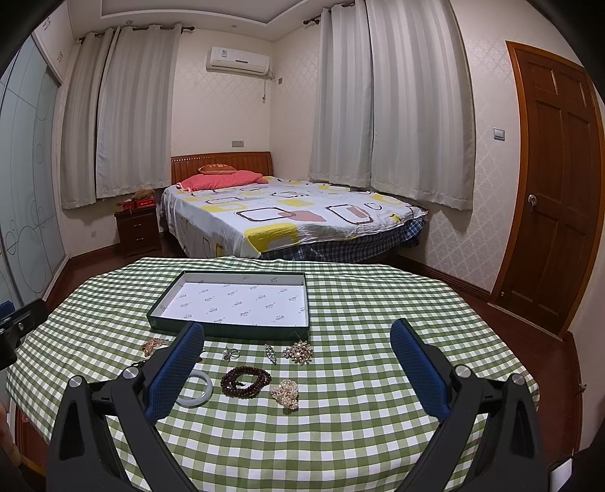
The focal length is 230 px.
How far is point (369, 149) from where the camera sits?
5.873 ft

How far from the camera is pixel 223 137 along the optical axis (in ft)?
8.374

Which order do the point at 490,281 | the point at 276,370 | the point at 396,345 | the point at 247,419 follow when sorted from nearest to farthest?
the point at 396,345, the point at 247,419, the point at 276,370, the point at 490,281

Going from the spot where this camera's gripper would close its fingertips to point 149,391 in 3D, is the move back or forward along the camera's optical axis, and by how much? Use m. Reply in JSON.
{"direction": "back", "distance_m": 0.071}

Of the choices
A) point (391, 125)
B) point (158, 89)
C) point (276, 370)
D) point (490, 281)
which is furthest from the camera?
point (158, 89)

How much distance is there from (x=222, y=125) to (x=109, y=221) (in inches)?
70.87

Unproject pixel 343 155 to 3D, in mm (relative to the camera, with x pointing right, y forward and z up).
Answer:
(440, 1972, 963)

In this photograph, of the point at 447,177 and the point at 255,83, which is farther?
the point at 255,83

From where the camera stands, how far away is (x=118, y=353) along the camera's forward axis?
32.2 cm

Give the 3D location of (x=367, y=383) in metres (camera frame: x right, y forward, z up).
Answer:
(0.112, 0.312, -0.194)

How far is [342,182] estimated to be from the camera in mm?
2065

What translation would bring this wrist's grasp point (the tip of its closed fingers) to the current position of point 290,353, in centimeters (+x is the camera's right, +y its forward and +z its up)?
(-1.0, 24.4, -12.4)

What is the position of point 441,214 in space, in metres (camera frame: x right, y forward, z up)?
(1.100, 1.484, 0.341)

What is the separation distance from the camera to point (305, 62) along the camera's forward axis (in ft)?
6.710

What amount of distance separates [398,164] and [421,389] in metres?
1.856

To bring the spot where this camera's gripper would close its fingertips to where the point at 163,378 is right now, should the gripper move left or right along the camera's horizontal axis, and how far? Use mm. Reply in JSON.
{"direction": "left", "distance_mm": 49}

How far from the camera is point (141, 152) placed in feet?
6.282

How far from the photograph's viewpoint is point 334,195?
1666mm

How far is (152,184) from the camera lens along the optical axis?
211.6 centimetres

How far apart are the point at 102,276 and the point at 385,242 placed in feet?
4.664

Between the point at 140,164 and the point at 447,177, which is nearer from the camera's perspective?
the point at 447,177

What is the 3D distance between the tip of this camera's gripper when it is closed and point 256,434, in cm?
22.1

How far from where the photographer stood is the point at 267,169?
301.8 centimetres

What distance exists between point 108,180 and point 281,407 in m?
2.630

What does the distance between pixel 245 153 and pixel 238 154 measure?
0.095 metres

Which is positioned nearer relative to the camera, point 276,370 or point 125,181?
point 276,370

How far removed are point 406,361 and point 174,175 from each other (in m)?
2.787
